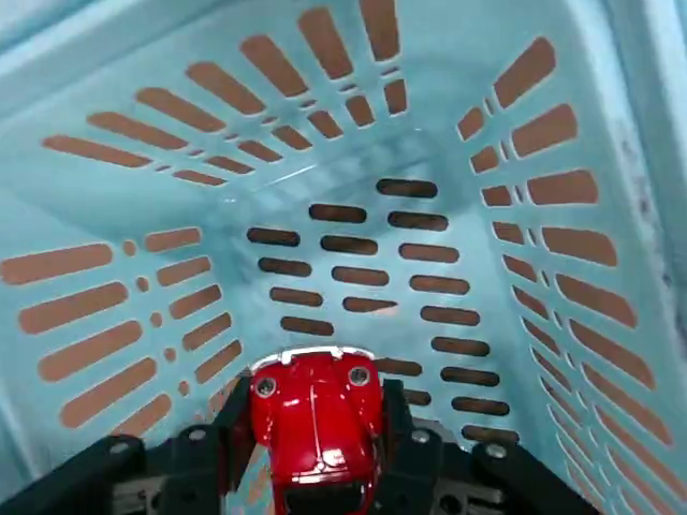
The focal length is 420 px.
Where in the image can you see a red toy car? (313, 428)
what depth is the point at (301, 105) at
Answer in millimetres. 183 millimetres
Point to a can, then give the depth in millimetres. No can in view, so I can't say.
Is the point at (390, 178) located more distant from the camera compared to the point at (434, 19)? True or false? true
